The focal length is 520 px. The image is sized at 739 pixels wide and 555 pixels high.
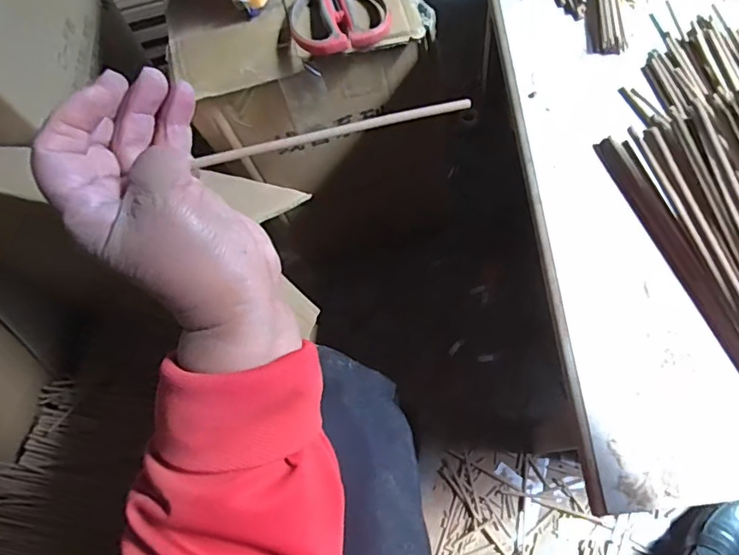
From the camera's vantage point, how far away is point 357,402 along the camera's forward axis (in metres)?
0.36

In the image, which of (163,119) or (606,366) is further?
(606,366)

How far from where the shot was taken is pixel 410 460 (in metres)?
0.38

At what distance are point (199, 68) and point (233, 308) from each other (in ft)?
1.27

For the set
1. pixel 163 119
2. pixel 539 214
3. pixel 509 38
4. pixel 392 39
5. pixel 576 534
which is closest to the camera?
pixel 163 119

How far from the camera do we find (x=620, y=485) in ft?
1.02

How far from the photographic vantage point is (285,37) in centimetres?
54.8

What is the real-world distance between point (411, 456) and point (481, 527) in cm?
39.9

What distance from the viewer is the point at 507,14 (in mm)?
479

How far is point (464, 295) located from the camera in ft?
2.78

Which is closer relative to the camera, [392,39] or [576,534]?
[392,39]

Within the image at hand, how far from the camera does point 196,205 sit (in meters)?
0.24

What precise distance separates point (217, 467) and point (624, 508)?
9.60 inches

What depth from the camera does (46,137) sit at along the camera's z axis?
239 millimetres

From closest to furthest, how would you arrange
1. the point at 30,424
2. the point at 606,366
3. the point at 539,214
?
the point at 606,366, the point at 539,214, the point at 30,424

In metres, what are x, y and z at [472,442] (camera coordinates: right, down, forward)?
(0.157, 0.247, 0.761)

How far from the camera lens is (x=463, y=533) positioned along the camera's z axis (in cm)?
69.9

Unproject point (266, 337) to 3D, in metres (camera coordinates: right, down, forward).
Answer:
(-0.047, 0.029, 0.259)

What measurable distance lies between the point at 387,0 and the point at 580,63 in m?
0.22

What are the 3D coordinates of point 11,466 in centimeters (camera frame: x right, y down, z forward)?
(-44.7, 24.1, 73.5)

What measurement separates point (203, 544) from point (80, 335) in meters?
0.65

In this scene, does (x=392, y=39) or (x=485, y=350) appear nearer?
(x=392, y=39)

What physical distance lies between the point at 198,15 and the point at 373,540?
547 millimetres
